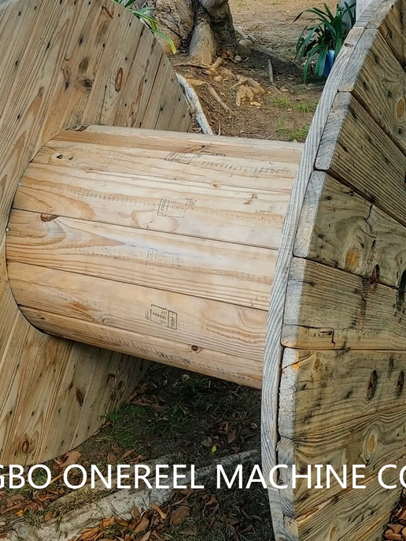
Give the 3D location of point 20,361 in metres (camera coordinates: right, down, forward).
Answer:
(-0.60, 0.30, 2.45)

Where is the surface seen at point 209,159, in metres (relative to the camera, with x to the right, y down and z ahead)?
(0.02, -0.32, 2.11)

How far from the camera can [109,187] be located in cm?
217

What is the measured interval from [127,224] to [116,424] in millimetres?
1129

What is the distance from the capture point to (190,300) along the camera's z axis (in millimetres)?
1935

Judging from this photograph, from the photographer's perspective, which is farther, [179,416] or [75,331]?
[179,416]

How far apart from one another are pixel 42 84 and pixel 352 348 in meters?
1.33

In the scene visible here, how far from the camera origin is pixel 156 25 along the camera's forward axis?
707 centimetres

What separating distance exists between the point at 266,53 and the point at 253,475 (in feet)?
21.9

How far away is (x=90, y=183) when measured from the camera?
222 cm

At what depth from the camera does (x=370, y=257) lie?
5.59ft

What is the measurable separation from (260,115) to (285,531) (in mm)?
5615

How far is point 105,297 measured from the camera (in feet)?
7.02

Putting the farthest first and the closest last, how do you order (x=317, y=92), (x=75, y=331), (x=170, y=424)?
(x=317, y=92) > (x=170, y=424) > (x=75, y=331)

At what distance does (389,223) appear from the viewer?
1.79 m

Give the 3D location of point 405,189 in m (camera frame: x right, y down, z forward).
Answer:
(0.52, -0.21, 1.86)

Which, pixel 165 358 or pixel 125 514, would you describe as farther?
pixel 125 514

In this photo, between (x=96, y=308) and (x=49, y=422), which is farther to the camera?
(x=49, y=422)

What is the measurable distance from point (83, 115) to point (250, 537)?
152 cm

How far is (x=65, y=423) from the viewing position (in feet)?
8.88

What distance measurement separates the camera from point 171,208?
6.58ft

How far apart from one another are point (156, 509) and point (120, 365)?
0.57m

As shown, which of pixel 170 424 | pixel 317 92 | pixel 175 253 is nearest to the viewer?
pixel 175 253
